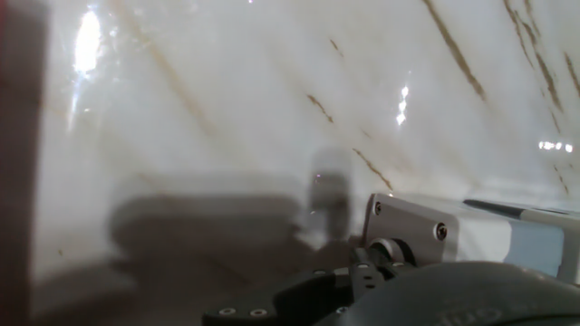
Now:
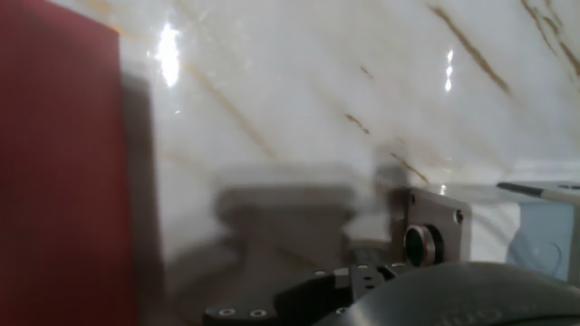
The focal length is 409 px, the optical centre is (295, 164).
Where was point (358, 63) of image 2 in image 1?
[328, 35]
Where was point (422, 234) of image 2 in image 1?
[391, 249]
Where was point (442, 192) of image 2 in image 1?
[416, 201]
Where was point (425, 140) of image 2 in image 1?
[394, 140]
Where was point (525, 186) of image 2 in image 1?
[499, 205]
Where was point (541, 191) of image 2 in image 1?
[521, 211]
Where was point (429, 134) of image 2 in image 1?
[398, 133]
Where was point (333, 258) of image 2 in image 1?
[274, 275]
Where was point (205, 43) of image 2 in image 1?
out of view
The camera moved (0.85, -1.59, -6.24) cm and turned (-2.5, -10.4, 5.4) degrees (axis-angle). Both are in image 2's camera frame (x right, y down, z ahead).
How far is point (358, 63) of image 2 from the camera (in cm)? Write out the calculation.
Match in image 1: (328, 35)
Lens distortion: small
Corrected for the turn = (328, 35) rotated by (2.5, 10.4, -5.4) degrees = (392, 5)
Parallax in y = 5 - 63 = -58 px
Pixels from centre = 5 - 164 = -159 px
Depth = (focal length × move down - pixels from centre × move ahead) / parallax = (409 × (-1.59) - (-159) × (-6.24)) / (-58) = (-650.31 - 992.16) / (-58) = -1642.47 / (-58) = 28.3 cm
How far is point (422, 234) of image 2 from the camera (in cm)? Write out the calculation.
Match in image 1: (391, 249)
Lens distortion: small
Corrected for the turn = (391, 249) rotated by (2.5, 10.4, -5.4) degrees = (480, 222)
Parallax in x = 480 - 422 = 58 px
Pixels from centre = 480 - 295 = 185 px
Depth = (focal length × move right - pixels from centre × move ahead) / parallax = (409 × 0.85 - 185 × (-6.24)) / 58 = (347.65 - (-1154.4)) / 58 = 1502.05 / 58 = 25.9 cm
